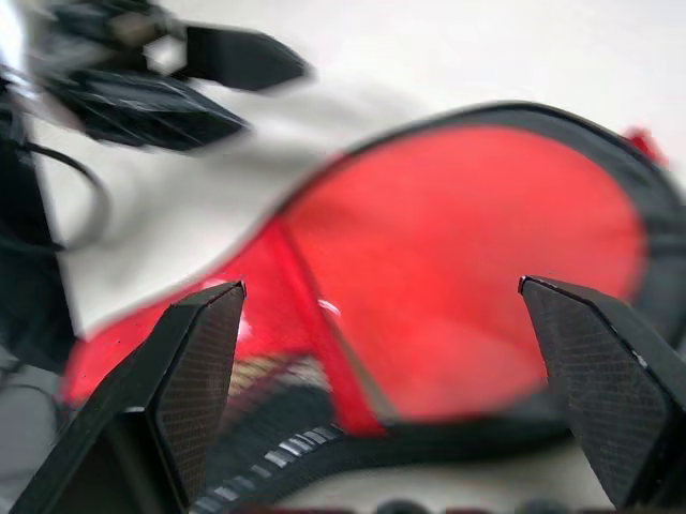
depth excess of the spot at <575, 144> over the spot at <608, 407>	123 mm.
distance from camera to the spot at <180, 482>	66 mm.
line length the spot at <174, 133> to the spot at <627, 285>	187 mm.
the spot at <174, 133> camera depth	177 mm.
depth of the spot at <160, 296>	240 mm.
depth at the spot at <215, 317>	84 mm.
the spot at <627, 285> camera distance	153 mm.
